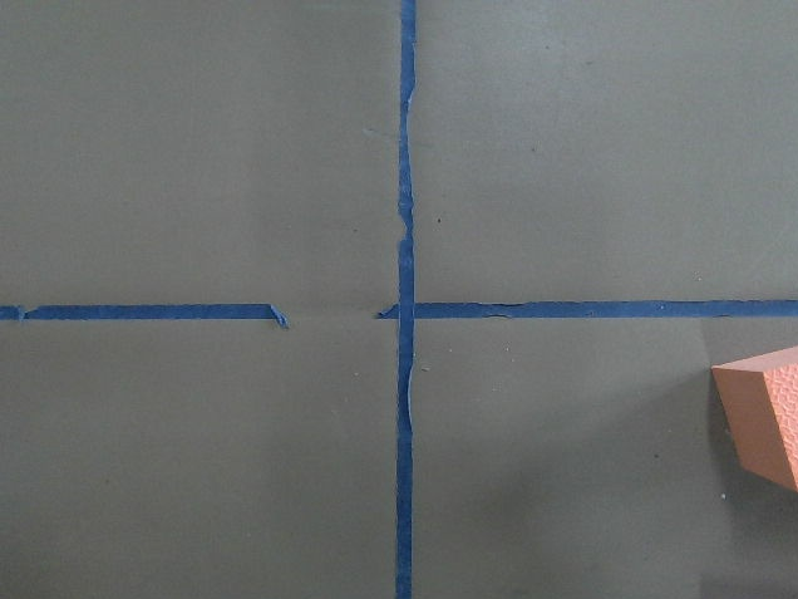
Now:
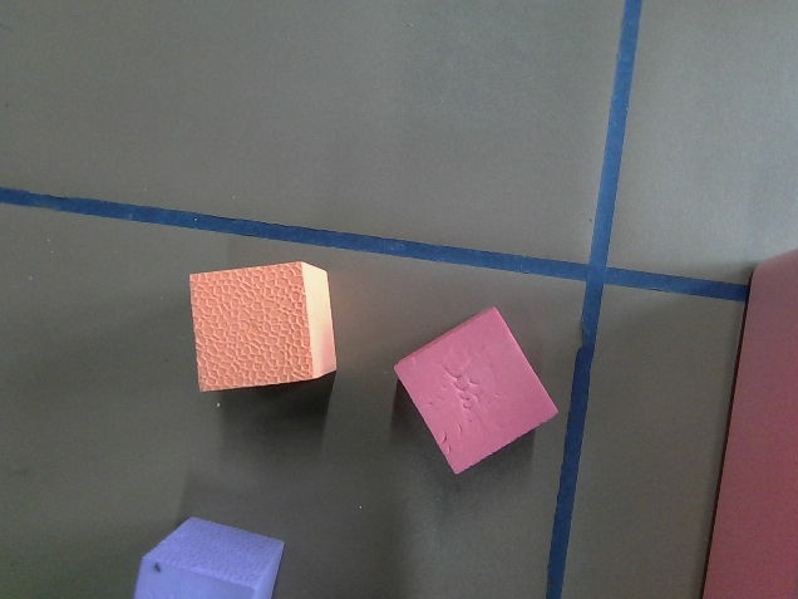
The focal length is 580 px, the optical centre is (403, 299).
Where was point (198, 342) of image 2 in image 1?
[787, 440]
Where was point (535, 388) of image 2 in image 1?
out of view
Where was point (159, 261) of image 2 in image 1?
[631, 355]
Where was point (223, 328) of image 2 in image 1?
out of view
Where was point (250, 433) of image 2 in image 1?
[764, 522]
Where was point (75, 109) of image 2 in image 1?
[513, 215]
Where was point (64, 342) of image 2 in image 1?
[542, 451]
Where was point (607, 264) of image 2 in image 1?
out of view
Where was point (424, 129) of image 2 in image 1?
out of view
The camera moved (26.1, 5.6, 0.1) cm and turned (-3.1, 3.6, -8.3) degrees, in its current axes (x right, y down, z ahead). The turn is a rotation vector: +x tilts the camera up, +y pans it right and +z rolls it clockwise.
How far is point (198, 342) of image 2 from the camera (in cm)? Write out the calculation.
In image 1: (787, 440)
Lens distortion: small
With the camera's turn undone = (787, 440) rotated by (3.1, -3.6, 8.3) degrees = (711, 451)
Disparity in x = 711 − 198 = 513 px
Pixels from centre = 711 − 403 = 308 px
Depth = (focal length × move right − pixels from centre × move ahead) / disparity = (580 × 26.1 − 308 × 0.1) / 513 = (15138 − 30.8) / 513 = 15107.2 / 513 = 29.4 cm
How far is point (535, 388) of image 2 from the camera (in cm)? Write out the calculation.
In image 1: out of view, so can't triangulate
Depth by eye ≈ 28.6 cm
